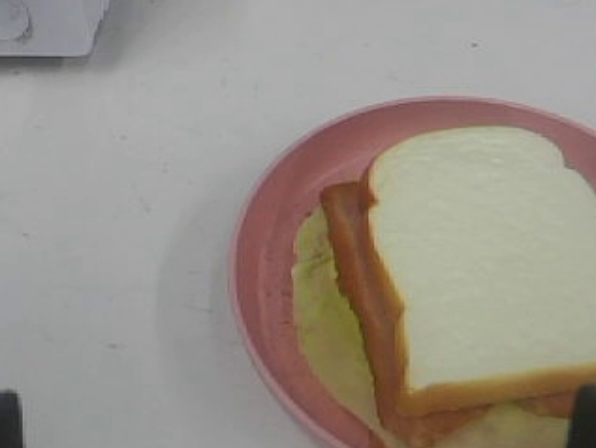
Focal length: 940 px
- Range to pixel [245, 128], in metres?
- 0.508 m
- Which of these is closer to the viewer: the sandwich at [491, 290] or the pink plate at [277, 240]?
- the sandwich
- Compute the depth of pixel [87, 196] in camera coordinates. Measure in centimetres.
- 47.7 cm
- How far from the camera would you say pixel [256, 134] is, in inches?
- 19.9 in
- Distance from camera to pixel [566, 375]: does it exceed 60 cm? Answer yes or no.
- no
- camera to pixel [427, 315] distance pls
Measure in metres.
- 0.362 m
